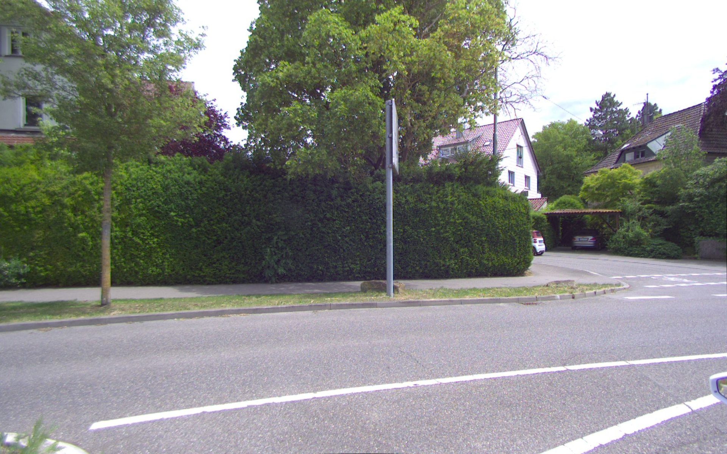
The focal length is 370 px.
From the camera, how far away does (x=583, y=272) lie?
14.3m

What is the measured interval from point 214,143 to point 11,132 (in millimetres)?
9684

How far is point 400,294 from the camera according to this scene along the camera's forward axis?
8.90 m

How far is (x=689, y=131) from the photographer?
2785 cm

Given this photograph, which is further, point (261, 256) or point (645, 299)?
point (261, 256)

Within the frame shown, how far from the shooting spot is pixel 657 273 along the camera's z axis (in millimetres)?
14137

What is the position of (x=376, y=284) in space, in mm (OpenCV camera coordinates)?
(262, 1355, 9607)

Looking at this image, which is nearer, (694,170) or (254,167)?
(254,167)

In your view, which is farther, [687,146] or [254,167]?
[687,146]

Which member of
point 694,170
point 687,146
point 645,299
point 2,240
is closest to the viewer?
point 645,299

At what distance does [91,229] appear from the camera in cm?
1058

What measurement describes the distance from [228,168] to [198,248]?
2513mm

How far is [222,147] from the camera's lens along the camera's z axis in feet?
44.0

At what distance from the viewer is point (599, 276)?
1322 cm

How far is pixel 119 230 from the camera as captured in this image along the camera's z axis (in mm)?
10745

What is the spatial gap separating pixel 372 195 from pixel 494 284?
469 cm

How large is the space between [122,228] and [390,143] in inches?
321

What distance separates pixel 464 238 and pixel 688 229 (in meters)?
17.7

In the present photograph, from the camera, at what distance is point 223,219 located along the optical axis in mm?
11324

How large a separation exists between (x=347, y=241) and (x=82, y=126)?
737cm

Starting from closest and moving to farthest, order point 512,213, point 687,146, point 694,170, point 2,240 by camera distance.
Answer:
point 2,240 → point 512,213 → point 694,170 → point 687,146

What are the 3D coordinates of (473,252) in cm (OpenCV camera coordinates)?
(380, 77, 1322)

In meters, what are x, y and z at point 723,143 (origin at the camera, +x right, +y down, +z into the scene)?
(25.86, -5.99, 27.04)
